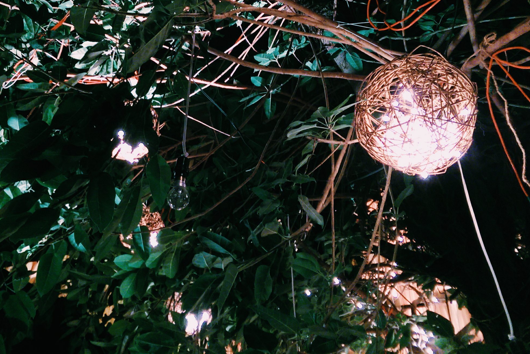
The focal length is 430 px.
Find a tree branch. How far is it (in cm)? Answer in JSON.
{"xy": [283, 70], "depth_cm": 123.6}
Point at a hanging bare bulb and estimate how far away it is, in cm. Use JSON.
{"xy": [179, 185], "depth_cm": 113.4}
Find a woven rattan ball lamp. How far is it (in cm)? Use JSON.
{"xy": [416, 113], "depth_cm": 99.1}
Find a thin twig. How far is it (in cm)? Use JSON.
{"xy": [470, 19], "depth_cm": 100.3}
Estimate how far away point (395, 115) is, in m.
1.020
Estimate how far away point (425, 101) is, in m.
1.001
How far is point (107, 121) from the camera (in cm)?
82.4
